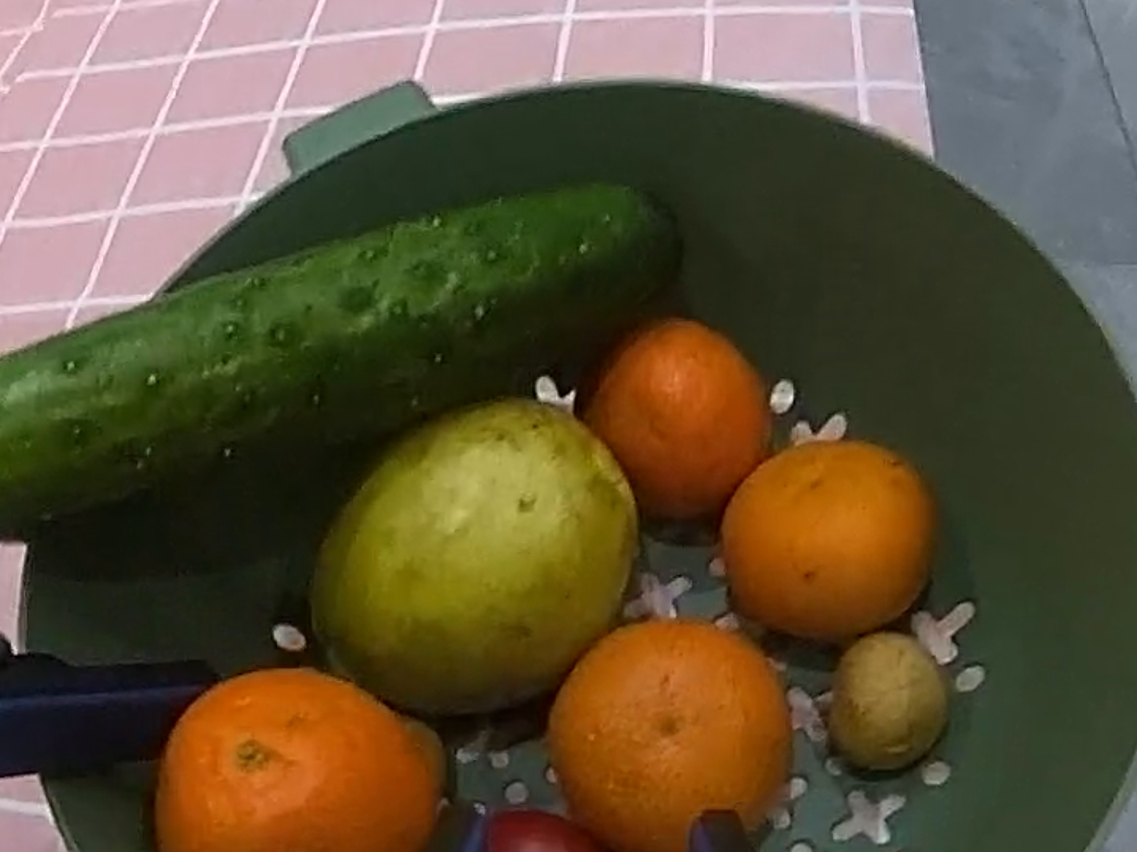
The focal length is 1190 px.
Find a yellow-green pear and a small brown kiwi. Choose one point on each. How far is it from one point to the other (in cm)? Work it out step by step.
Yellow-green pear: pixel (474, 553), depth ≈ 21.2 cm
Small brown kiwi: pixel (889, 703), depth ≈ 22.2 cm
Difference across the image ≈ 8.3 cm
Depth difference = 22.2 - 21.2 = 1.0 cm
Total distance = √(difference across the image² + depth difference²) = √(8.3² + 1.0²) = 8.4 cm
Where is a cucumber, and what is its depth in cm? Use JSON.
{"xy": [292, 363], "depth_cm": 19.8}
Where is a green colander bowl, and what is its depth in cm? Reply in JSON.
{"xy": [1052, 315], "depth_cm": 19.8}
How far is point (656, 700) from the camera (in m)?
0.214
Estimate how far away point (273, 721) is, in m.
0.179
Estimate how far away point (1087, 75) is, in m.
0.876
